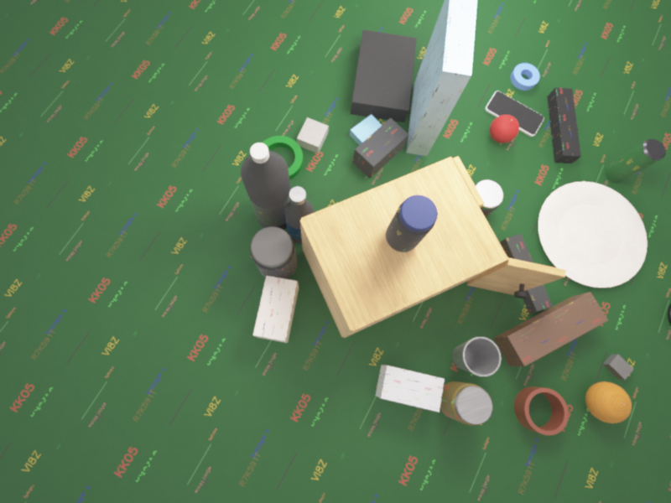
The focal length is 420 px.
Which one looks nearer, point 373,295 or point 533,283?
point 373,295

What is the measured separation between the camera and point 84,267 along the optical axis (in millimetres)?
941

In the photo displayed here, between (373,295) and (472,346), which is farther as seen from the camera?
(472,346)

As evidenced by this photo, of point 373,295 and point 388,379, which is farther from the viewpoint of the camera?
point 388,379

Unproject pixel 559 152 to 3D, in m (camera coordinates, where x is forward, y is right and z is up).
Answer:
(1.051, 0.563, 0.251)

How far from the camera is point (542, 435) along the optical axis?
900mm

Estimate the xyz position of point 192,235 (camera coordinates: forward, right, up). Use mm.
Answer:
(973, -334, 36)

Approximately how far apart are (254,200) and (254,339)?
312 mm

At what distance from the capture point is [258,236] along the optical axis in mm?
824

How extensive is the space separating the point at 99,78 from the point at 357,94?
2.170ft

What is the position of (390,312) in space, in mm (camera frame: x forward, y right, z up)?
(735, 97, -107)

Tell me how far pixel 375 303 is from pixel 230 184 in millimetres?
493

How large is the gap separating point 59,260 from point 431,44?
967 mm

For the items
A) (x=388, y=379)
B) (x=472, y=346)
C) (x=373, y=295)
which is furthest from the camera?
(x=472, y=346)

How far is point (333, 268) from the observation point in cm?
75.1

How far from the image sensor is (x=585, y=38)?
1177 mm

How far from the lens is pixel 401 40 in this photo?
3.537 ft

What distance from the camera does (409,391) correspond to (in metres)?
0.84

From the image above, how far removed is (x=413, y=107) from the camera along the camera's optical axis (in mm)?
1046

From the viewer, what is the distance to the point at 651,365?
3.120 ft

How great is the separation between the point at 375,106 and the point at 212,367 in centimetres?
72.1

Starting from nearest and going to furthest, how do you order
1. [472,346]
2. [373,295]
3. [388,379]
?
[373,295] → [388,379] → [472,346]

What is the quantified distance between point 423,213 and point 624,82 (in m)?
0.92
